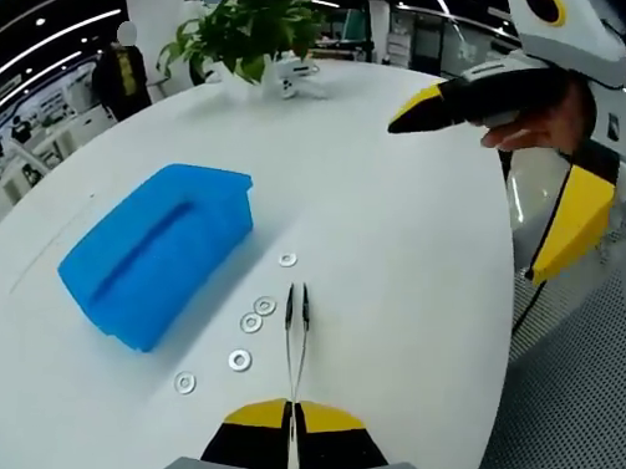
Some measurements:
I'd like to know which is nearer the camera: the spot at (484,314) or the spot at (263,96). the spot at (484,314)
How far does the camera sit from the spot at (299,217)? 10.3 inches
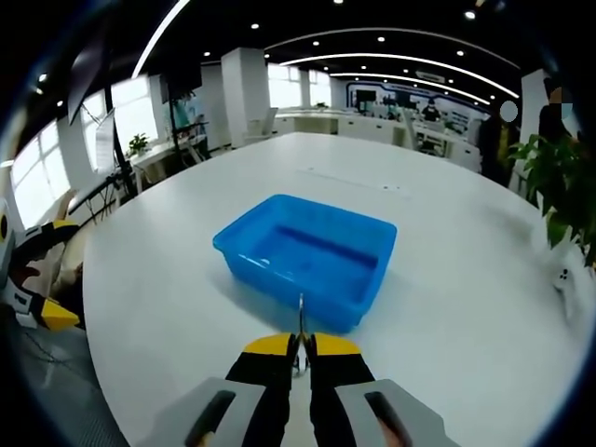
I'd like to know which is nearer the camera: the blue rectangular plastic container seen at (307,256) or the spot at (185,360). the spot at (185,360)
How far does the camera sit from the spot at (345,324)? 6.0 inches
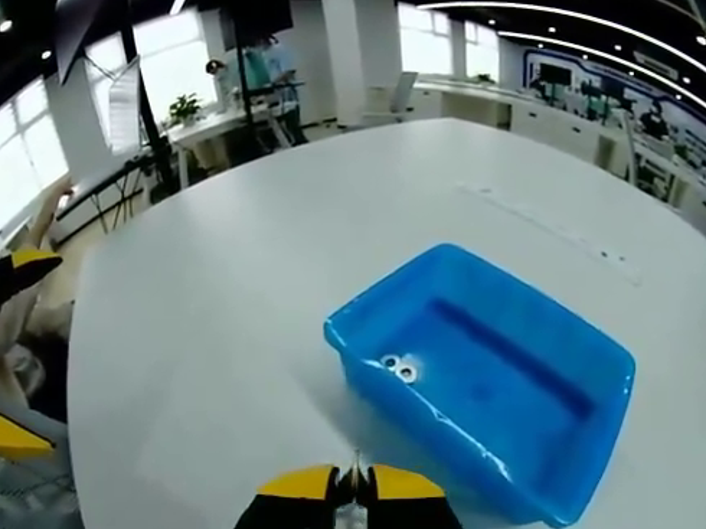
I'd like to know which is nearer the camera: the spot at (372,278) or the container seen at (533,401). the container seen at (533,401)
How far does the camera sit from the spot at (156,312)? 10.7 inches
